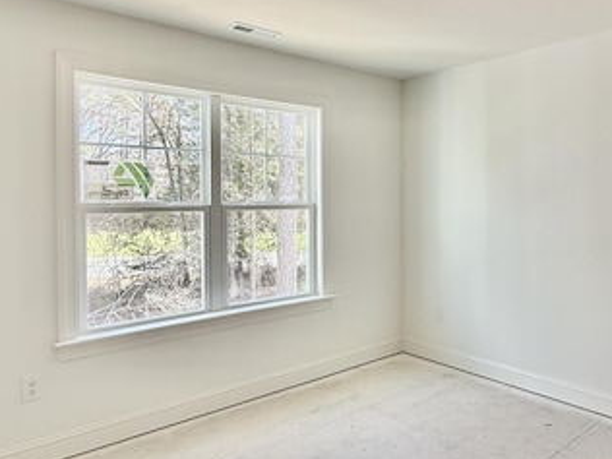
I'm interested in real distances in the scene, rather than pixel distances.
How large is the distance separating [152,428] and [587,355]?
2.70 meters

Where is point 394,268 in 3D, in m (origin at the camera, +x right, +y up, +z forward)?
(0.81, -0.34, 4.49)

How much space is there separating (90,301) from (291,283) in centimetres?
133

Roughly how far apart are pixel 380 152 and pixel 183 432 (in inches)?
97.5

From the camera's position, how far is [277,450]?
9.75 ft

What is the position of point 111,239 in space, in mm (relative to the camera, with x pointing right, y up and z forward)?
(-1048, -43, 3314)

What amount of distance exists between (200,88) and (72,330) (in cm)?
156

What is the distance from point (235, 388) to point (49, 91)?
2.07m

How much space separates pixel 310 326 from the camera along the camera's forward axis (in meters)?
4.03

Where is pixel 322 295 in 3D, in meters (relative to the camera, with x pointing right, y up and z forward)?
(0.17, -0.50, 4.08)

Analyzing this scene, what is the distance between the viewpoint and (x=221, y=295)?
3688 mm

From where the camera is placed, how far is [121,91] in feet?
10.9

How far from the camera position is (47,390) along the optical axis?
312 centimetres

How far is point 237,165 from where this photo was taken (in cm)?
375

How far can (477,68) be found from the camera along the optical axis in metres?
3.69

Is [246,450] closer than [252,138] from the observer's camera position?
Yes

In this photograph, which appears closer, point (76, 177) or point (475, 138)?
point (76, 177)

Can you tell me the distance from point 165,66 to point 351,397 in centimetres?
244

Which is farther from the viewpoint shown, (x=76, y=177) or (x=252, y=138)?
(x=252, y=138)

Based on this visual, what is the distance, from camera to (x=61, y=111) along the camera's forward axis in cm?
306

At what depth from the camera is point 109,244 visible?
3314 mm
